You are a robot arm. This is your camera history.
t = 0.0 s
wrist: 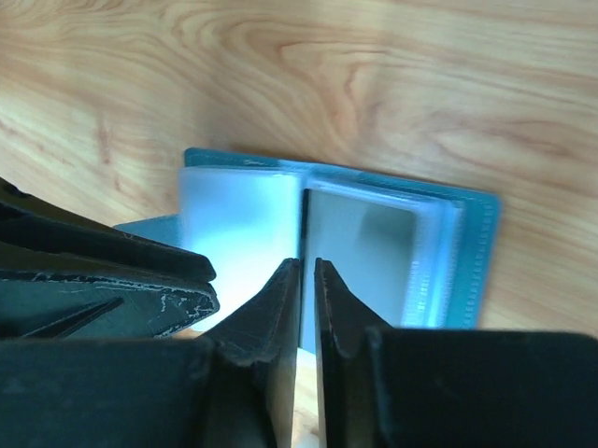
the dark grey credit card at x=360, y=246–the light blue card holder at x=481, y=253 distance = 1.9 in.
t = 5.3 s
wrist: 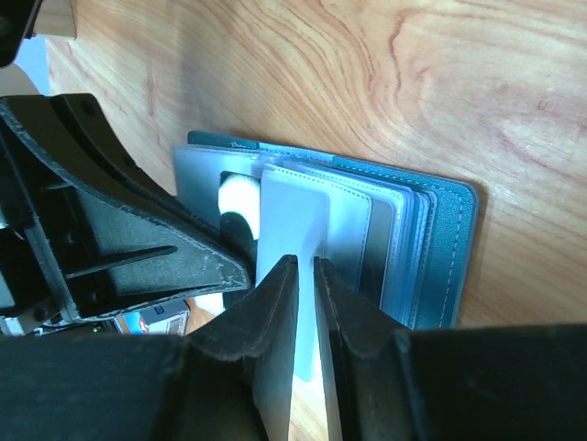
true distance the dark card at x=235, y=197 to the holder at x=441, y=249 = 3.8 in.
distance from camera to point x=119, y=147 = 7.7 in.
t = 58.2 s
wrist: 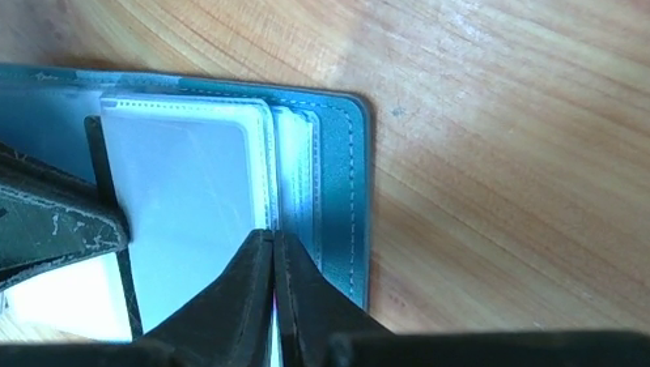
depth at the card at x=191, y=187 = 6.1 in.
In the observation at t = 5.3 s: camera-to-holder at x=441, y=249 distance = 4.7 in.
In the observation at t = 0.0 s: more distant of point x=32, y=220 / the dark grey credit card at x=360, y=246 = The dark grey credit card at x=360, y=246.
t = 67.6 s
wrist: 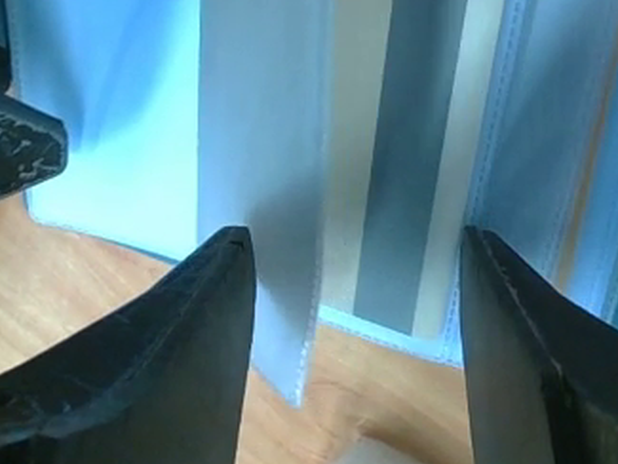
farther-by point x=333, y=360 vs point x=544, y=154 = 2.1 in.
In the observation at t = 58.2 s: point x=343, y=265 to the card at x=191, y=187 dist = 1.9 in.
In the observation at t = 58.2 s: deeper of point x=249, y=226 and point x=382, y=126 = Point x=249, y=226.
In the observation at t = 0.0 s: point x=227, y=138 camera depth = 8.7 in.
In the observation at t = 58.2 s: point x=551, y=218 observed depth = 4.6 in.
